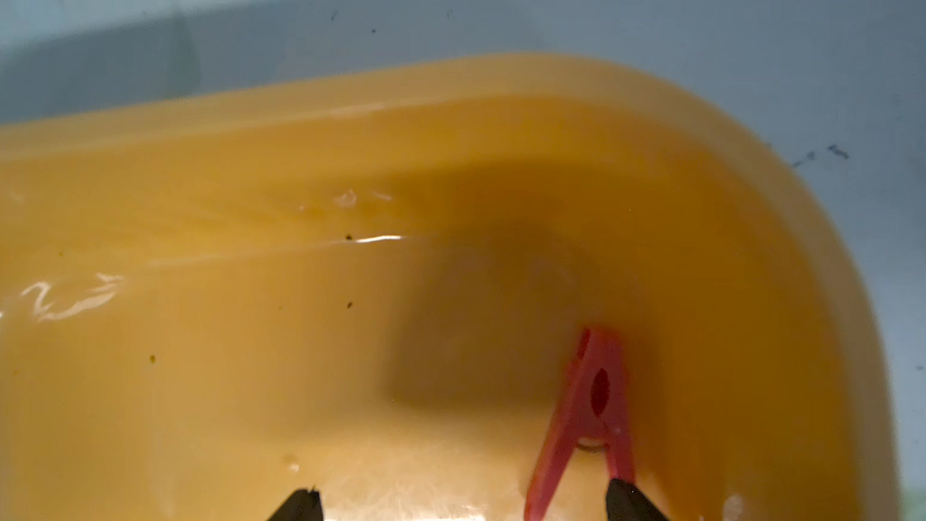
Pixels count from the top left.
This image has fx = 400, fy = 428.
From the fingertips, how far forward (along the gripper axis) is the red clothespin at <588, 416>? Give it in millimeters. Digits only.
22
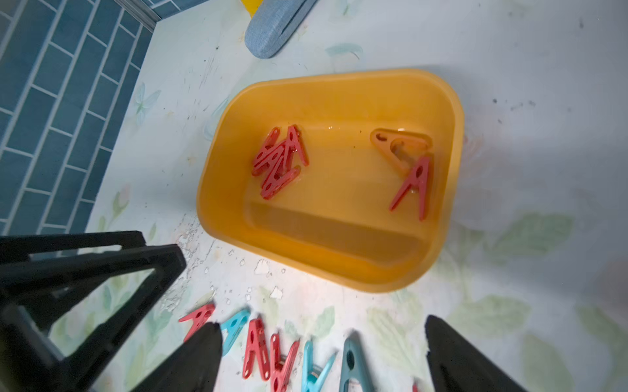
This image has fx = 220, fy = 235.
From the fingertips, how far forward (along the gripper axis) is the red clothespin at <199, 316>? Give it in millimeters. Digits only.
128
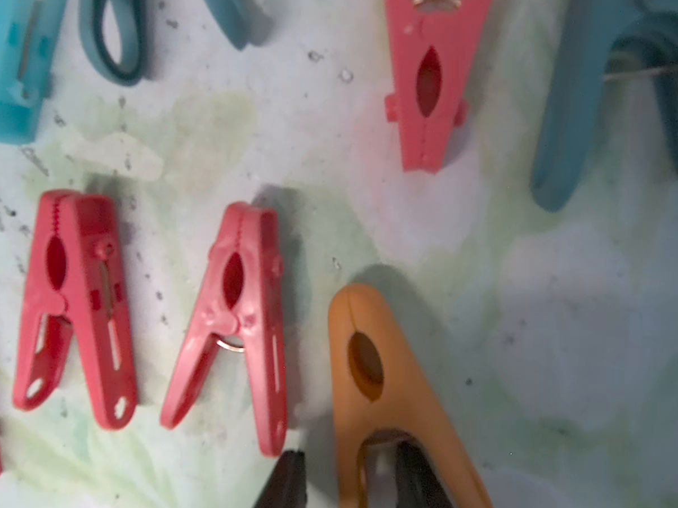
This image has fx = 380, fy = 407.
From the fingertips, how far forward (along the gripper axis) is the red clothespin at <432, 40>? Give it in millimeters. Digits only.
19
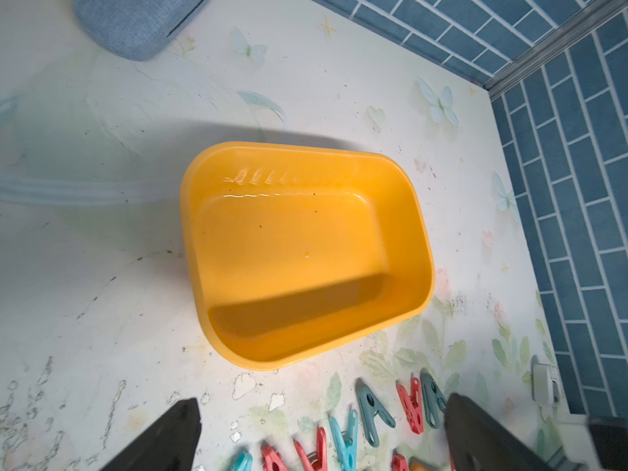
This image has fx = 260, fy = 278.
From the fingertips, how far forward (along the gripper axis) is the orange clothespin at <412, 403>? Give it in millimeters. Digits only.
147
